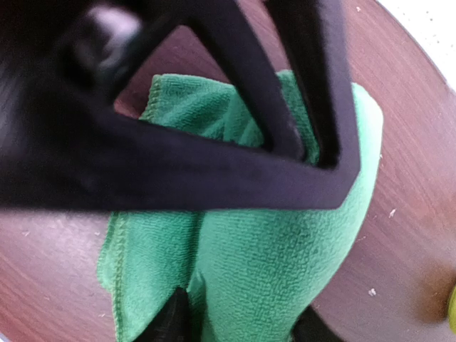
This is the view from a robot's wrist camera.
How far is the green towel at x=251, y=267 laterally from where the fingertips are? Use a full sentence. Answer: Compared with the fingertips, the green towel sits off to the side by 0.4 cm to the right.
